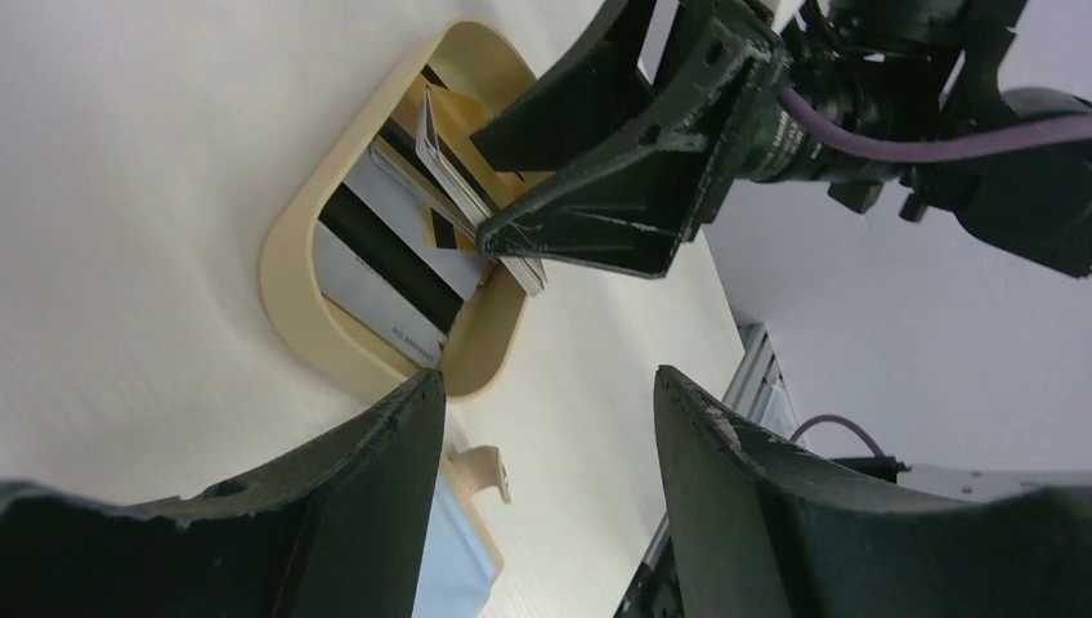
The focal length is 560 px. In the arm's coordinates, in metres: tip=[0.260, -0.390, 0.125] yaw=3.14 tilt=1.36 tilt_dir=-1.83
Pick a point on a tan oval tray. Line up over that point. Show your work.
Tan oval tray: pixel (471, 57)
Where the gripper would land: (325, 425)
Error right in the picture ~ 0.036 m
Error up in the picture ~ 0.193 m
Picture right, in the arm's axes = (cos(yaw), sin(yaw)) = (cos(3.14), sin(3.14)) = (-1.000, 0.002)
Picture up, in the arm's axes = (-sin(yaw), cos(yaw)) = (-0.002, -1.000)
Move = error right * picture right + error up * picture up = 0.036 * (-1.000, 0.002) + 0.193 * (-0.002, -1.000) = (-0.036, -0.193) m
Target = tip + move = (0.260, -0.390) + (-0.036, -0.193) = (0.224, -0.583) m
Length of the move = sqrt((-0.036)**2 + (-0.193)**2) = 0.196 m
Already lined up (within 0.02 m)? 0.196 >= 0.02, so no
